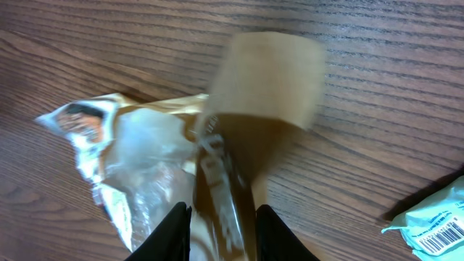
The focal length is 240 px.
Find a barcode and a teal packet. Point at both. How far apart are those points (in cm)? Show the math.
Barcode: pixel (437, 242), depth ≈ 15.1 cm
Teal packet: pixel (429, 225), depth ≈ 15.0 cm
Gap in the image plane ≈ 1.3 cm
Depth gap = 15.1 - 15.0 = 0.1 cm
Total distance = √(gap in the image plane² + depth gap²) = √(1.3² + 0.1²) = 1.3 cm
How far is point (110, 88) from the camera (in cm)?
19.4
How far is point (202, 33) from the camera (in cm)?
16.5
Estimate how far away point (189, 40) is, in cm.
16.8
